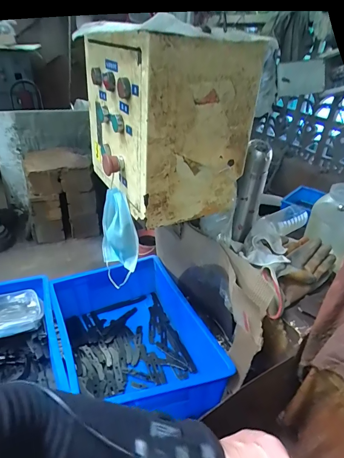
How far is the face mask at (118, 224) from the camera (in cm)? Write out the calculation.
Edges: (113, 174), (113, 285)
Real size ≈ 22.8 cm
Size in the image = 285 - 174 = 111 px
Focal length ≈ 320 px
Depth = focal length × real size / size in the image = 320 × 22.8 / 111 = 65.7 cm
